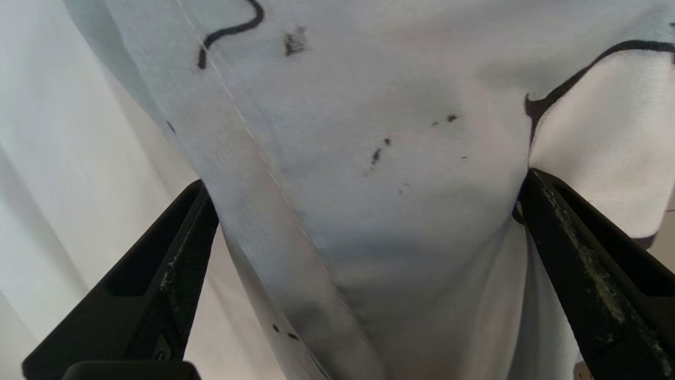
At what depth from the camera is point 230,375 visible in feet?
0.594

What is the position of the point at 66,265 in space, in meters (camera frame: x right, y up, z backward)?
(-0.119, -0.033, -0.168)

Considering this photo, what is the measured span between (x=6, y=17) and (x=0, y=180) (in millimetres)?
62

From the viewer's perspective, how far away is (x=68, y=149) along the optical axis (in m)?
0.157

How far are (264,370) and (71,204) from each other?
0.113 metres

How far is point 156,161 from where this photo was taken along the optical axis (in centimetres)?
16.3

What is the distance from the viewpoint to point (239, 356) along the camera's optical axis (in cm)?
18.0

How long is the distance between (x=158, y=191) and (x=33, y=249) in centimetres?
6.0

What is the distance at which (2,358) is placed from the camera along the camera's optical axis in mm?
176

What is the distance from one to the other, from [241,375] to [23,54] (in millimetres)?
161

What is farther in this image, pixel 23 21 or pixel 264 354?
pixel 264 354

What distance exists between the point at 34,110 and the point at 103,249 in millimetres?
61

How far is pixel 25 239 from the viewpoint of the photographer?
6.51 inches

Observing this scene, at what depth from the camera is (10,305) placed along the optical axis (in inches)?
7.06

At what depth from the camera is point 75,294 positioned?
0.173 metres

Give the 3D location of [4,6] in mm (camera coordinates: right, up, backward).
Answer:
(-120, 66, -143)

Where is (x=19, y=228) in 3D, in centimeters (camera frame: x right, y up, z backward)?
(-13.5, -1.6, -16.4)

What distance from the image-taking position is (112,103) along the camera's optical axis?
0.157 m

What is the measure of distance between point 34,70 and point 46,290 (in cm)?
9.5
